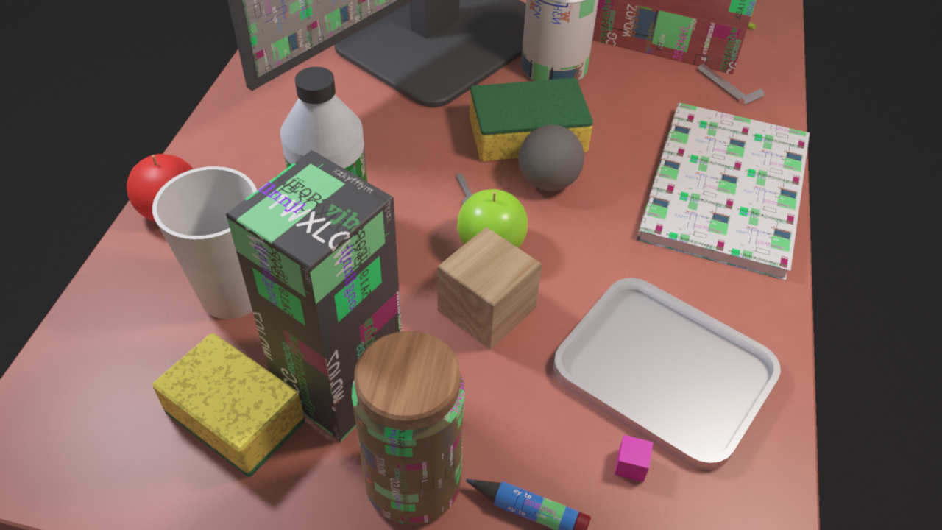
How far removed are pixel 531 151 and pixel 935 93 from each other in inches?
82.02

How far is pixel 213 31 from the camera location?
2.501 m

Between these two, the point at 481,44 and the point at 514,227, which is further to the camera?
the point at 481,44

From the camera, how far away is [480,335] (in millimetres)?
690

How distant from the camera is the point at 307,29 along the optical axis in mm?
796

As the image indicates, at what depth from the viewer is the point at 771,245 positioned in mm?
759

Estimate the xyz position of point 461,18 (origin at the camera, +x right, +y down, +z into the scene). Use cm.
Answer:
(-1.1, -28.7, 98.8)

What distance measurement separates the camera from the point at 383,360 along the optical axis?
0.512 metres

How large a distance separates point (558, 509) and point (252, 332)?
0.290 meters

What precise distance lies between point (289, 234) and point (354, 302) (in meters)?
0.071

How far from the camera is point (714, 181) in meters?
0.812

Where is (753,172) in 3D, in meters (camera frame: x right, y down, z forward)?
(0.275, -0.090, 0.822)

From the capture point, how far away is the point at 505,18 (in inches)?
38.99

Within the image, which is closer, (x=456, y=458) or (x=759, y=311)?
(x=456, y=458)

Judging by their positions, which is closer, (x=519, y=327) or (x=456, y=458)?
(x=456, y=458)

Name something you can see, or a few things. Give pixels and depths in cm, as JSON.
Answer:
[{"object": "jar", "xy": [410, 425], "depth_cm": 49.2}, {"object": "tray", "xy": [667, 372], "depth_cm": 68.1}]

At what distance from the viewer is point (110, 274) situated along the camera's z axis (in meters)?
0.735

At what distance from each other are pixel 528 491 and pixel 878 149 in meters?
1.989
